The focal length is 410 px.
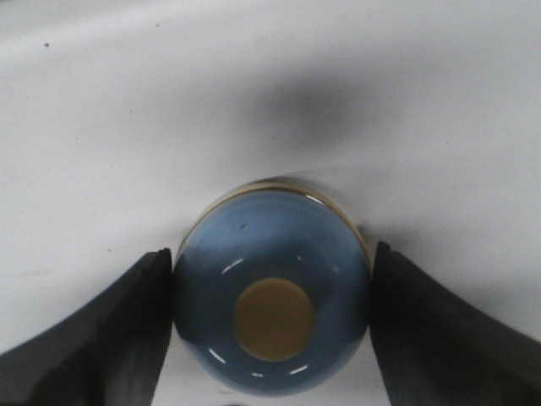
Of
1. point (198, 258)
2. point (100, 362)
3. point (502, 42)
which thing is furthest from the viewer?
point (502, 42)

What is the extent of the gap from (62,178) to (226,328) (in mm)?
83

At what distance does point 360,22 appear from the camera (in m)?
0.141

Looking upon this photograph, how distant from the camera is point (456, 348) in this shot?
7.4 cm

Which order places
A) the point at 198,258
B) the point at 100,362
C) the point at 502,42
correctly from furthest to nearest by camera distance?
the point at 502,42
the point at 198,258
the point at 100,362

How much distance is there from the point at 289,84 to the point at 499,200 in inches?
3.21

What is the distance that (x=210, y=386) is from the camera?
14.6cm

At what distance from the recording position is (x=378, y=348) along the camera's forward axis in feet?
0.356

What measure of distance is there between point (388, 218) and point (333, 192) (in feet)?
0.068

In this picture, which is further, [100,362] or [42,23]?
[42,23]

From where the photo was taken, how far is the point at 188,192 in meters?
0.144

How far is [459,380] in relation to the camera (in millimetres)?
73

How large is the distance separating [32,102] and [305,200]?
0.102 meters

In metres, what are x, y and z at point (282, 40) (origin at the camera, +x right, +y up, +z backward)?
(0.004, 0.049, -0.142)

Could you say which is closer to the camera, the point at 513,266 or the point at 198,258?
the point at 198,258

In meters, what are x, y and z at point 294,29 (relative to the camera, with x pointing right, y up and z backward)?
(0.008, 0.053, -0.142)

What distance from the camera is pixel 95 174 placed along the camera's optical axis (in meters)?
0.145

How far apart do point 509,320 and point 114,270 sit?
13.7 centimetres

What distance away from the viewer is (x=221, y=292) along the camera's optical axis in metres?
0.103

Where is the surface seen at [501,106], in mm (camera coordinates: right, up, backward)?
(78, 26, -141)

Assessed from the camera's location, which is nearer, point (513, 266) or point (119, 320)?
point (119, 320)

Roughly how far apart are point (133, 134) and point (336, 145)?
70mm

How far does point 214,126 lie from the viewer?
14.3 centimetres
